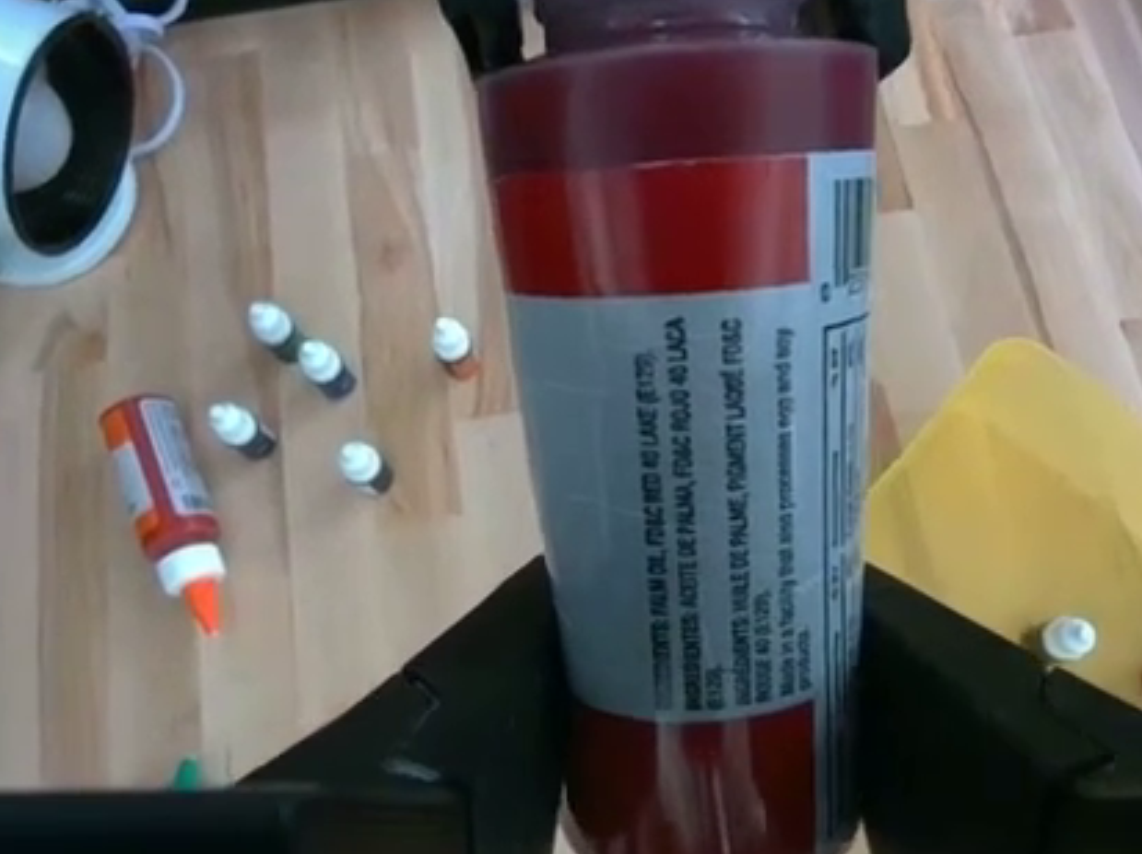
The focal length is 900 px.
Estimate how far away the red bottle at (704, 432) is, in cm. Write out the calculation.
Physical size ≈ 2.9 cm
Endpoints: (526, 432), (864, 432)
Size in pixels = 864 - 526 = 338 px
Depth = focal length · physical size / size in pixels = 900 · 2.9 / 338 = 7.7 cm
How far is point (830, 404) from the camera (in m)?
0.074
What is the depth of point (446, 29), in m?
0.533
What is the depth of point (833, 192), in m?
0.069
